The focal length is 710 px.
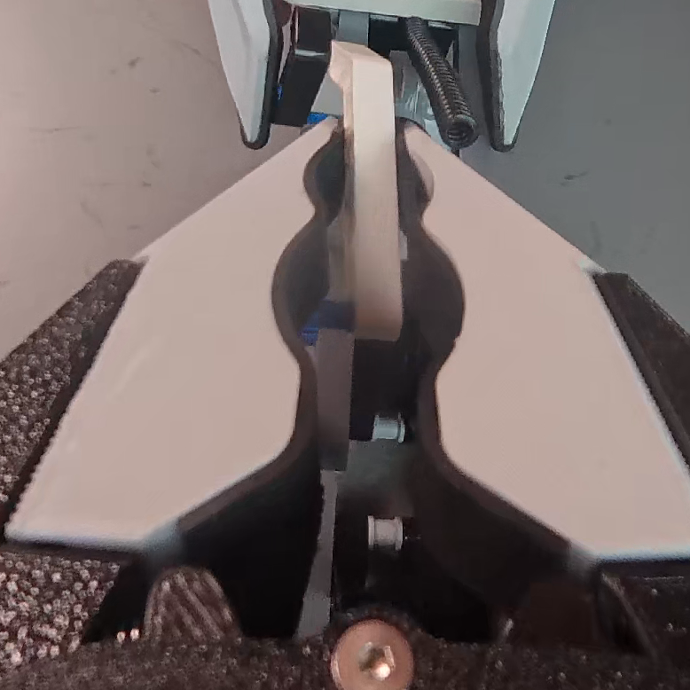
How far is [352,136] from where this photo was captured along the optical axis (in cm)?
12.9

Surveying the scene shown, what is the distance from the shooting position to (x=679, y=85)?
0.25 meters

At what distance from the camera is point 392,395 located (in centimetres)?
15.7

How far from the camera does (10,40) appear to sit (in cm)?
22.3

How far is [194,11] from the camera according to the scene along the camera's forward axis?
0.23 m

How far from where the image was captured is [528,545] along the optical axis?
7.0 cm

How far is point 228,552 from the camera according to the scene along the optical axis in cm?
7.4

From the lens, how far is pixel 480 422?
7.8 centimetres
